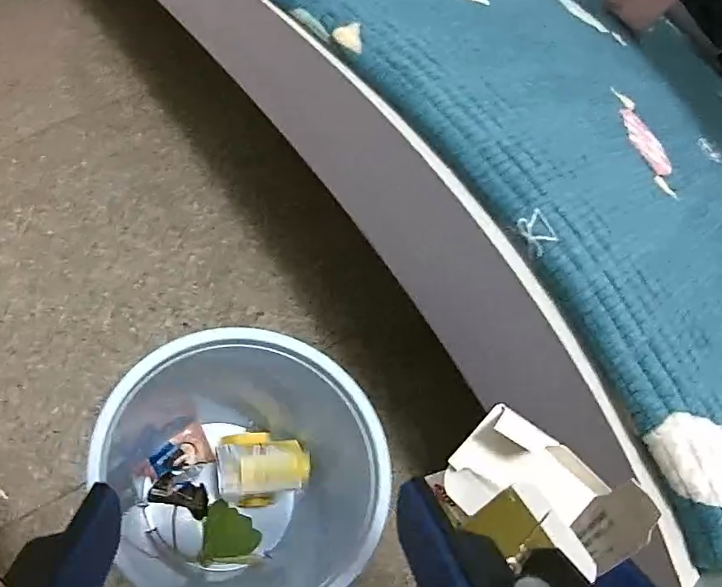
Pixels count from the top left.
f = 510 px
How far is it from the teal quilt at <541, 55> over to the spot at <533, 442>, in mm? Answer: Roughly 479 millimeters in a straight line.
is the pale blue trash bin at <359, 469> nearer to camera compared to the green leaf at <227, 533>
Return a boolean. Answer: true
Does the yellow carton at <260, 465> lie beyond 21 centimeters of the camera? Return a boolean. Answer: true
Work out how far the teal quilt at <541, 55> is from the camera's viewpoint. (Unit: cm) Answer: The camera is 49.5 centimeters from the teal quilt at <541, 55>.
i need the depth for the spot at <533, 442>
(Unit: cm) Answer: It's 16.4 centimeters away.
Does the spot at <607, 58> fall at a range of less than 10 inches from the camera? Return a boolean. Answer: false
